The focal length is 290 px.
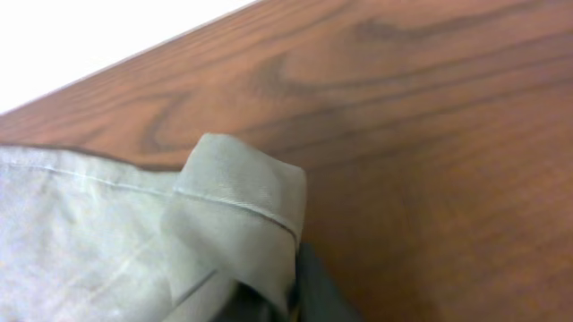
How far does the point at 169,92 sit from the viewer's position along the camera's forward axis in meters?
0.22

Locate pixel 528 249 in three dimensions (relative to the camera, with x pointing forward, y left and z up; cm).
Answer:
(12.4, -10.6, -3.9)

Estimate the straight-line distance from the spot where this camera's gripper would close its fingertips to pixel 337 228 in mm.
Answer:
60

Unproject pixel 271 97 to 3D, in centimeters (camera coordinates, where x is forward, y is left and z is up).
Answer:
(19.0, 0.8, 4.0)

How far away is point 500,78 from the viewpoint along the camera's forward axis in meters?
0.15

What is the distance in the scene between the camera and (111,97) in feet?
0.76

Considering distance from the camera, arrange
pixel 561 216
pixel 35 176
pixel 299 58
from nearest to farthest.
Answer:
pixel 561 216, pixel 299 58, pixel 35 176

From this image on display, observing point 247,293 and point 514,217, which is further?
point 514,217

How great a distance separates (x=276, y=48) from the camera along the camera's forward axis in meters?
0.21

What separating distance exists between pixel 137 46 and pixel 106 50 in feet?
0.08

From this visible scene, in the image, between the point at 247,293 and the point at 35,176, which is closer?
the point at 247,293

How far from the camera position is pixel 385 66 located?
17.7 cm

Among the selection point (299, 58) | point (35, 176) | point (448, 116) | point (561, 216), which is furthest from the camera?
point (35, 176)

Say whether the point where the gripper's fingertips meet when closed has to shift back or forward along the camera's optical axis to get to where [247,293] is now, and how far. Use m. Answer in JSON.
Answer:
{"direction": "back", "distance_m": 0.031}

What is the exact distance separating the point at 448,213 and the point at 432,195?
0.035 ft

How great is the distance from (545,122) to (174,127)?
21.5cm

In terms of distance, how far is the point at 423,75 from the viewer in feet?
0.55

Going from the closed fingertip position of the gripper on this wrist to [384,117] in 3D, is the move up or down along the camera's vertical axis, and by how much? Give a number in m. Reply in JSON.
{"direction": "up", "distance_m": 0.059}

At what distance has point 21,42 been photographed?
21.2 cm

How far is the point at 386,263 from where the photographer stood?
0.14 meters

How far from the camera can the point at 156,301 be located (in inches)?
5.70

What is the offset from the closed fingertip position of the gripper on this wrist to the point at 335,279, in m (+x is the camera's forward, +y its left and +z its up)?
(0.045, -0.025, -0.023)

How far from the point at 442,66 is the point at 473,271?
0.11 meters

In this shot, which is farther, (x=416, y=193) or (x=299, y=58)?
(x=299, y=58)

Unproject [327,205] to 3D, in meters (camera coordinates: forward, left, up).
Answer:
(0.154, -0.023, -0.024)

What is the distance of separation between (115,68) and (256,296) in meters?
0.25

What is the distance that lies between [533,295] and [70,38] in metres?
0.32
